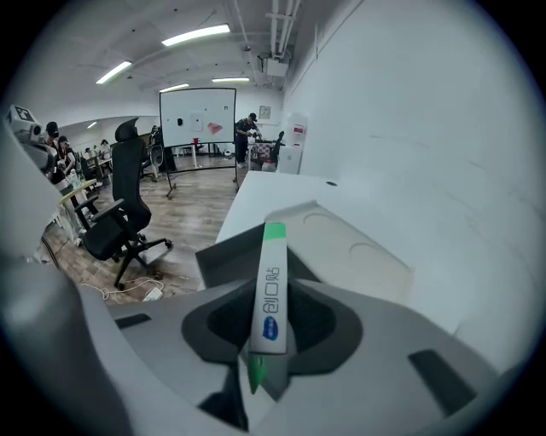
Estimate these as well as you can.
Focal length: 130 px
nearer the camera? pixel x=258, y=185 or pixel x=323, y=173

pixel x=258, y=185

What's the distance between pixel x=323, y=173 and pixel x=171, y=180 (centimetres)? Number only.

310.0

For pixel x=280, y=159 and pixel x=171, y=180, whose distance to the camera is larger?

pixel x=171, y=180

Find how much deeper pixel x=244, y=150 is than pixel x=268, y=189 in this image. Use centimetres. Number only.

265.6

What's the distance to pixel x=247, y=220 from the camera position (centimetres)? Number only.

33.5

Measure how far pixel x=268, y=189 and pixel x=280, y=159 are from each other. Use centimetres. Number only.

131.1

